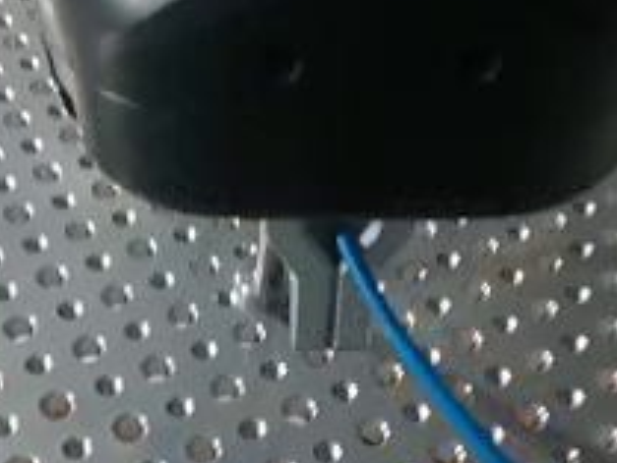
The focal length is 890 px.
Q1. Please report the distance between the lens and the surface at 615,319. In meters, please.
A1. 0.273 meters

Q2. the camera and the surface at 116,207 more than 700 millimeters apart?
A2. no

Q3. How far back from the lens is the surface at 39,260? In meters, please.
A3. 0.260 meters

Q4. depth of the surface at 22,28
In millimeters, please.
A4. 337 millimeters

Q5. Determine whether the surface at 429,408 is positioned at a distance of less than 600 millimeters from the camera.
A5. yes

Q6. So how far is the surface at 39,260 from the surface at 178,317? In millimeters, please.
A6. 45 millimeters

